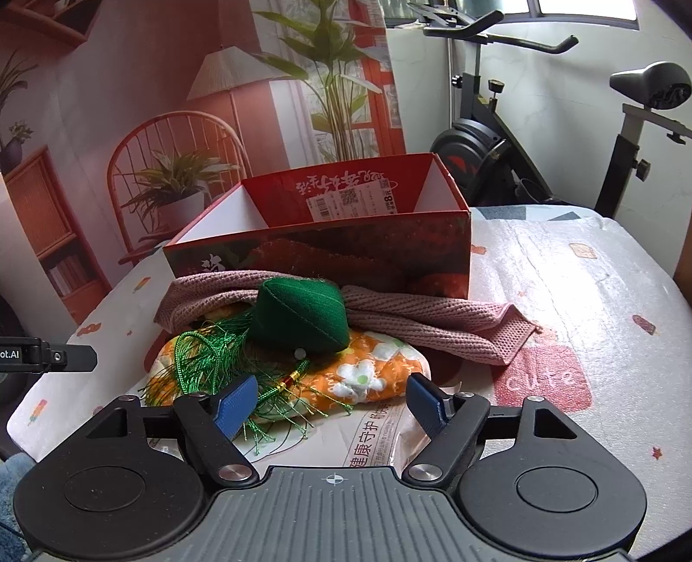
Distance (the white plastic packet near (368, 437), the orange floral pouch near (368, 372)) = 4.6 centimeters.
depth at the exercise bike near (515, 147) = 79.9 centimeters.
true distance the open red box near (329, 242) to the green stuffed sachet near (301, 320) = 9.3 centimeters.
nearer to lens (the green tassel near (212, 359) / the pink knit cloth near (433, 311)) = The green tassel.
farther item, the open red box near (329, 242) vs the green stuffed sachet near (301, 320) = The open red box.
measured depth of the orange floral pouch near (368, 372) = 21.3 centimeters.
